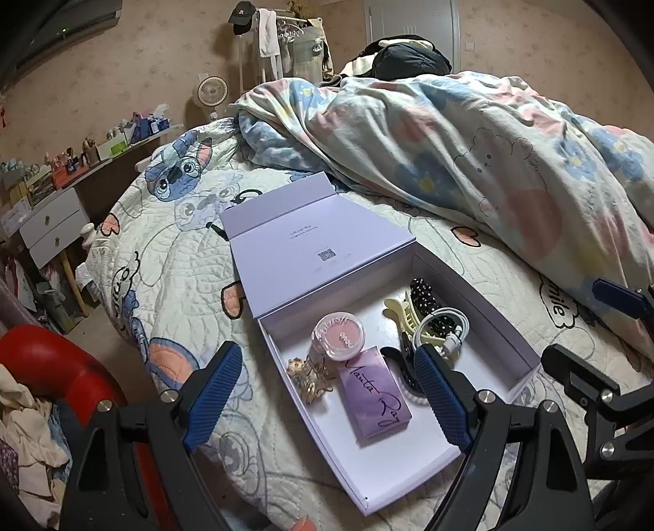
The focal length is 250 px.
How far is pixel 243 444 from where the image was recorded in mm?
200

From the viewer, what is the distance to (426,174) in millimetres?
413

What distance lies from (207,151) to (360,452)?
30.62 inches

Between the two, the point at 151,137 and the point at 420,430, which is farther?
the point at 151,137

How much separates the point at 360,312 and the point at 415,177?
287mm

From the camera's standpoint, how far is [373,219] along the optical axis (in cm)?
36.2

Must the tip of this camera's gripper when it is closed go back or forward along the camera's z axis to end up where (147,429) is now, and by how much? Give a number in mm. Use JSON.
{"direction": "back", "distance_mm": 80}

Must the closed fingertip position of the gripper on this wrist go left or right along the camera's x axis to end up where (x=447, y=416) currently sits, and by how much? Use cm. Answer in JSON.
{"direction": "right", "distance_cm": 4.4}

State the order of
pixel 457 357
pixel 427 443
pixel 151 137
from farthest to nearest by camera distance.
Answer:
pixel 151 137
pixel 457 357
pixel 427 443

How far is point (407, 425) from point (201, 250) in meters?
0.416

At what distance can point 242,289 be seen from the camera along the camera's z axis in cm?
34.4

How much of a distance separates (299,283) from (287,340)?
0.072 metres

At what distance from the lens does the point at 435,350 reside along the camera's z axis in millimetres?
102

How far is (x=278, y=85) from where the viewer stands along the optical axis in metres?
0.614

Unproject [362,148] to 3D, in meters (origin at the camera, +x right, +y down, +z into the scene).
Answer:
(0.076, -0.270, 0.477)

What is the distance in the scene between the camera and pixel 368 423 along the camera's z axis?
206 millimetres

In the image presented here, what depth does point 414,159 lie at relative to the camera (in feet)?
1.380

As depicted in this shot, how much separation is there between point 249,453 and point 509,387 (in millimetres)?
288

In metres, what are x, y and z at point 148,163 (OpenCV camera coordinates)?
(-0.500, -0.318, 0.522)

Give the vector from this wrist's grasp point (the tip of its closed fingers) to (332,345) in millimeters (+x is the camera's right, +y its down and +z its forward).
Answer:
(7, 38, 125)

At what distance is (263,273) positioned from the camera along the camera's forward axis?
0.317 metres

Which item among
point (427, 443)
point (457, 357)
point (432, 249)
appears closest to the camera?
point (427, 443)

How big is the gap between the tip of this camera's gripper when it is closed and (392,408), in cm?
13.9

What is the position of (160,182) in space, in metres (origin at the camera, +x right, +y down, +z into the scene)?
(-0.432, -0.246, 0.518)

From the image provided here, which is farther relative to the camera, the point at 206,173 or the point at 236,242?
the point at 206,173
